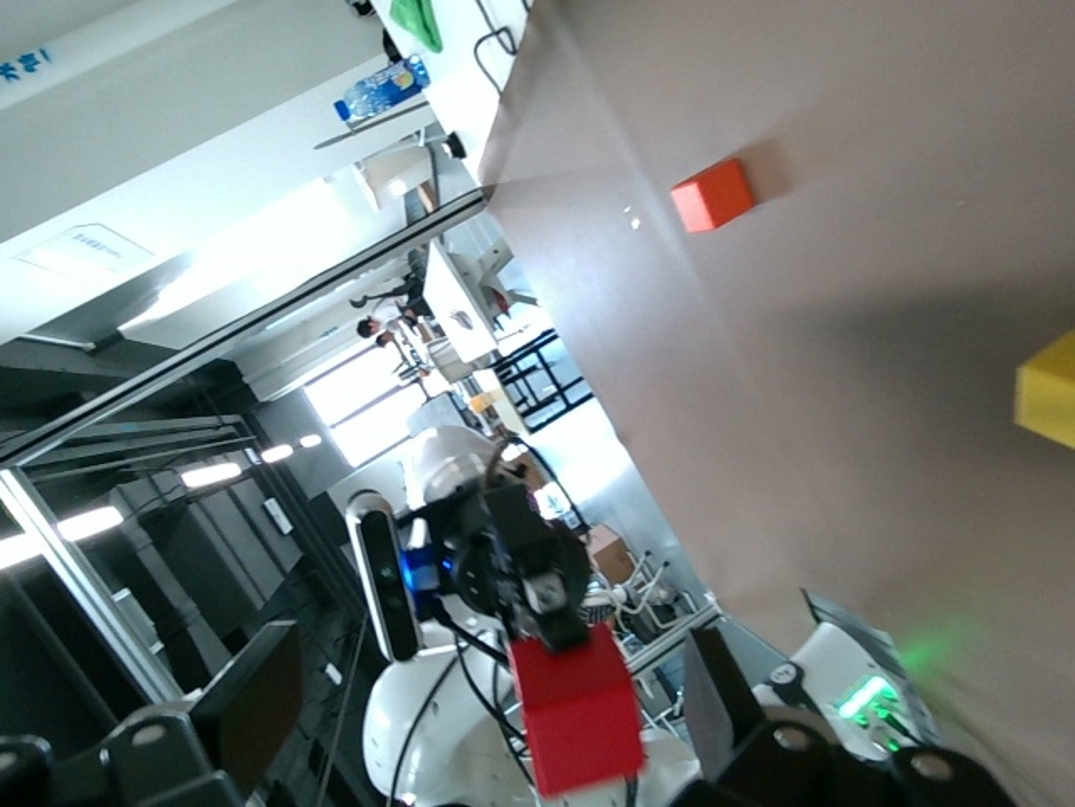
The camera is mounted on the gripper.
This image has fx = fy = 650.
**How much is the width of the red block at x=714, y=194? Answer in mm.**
67 millimeters.

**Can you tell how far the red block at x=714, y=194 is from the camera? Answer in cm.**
60.4 centimeters.

